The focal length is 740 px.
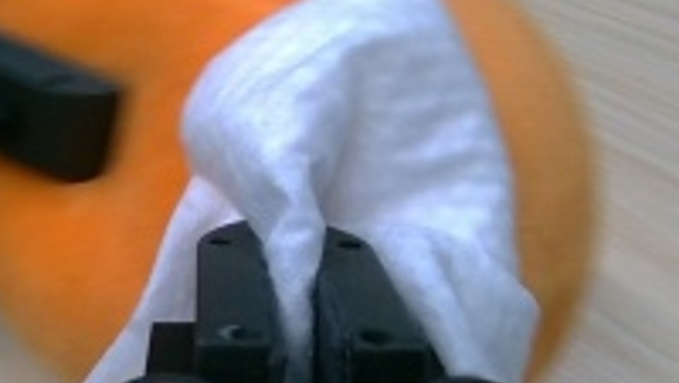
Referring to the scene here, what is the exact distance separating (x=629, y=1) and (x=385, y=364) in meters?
0.292

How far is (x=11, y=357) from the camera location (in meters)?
0.204

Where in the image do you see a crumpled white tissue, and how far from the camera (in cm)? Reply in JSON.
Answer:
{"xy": [368, 140], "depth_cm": 9.4}

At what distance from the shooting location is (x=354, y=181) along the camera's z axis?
95 millimetres

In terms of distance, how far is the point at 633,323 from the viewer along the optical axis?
0.677 ft

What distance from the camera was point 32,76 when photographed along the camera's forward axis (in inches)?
4.80

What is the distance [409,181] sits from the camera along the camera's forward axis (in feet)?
0.318

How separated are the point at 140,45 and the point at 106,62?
1.1cm

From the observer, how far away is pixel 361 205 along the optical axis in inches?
3.78

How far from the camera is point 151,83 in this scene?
0.122m

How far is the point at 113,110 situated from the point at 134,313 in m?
0.035

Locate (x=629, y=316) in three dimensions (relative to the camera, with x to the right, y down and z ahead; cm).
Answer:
(7.4, 3.3, 20.8)

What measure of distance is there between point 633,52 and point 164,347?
0.258 metres

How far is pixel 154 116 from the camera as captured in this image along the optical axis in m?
0.117

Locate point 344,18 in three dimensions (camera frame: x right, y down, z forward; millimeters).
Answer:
(0, -21, 92)
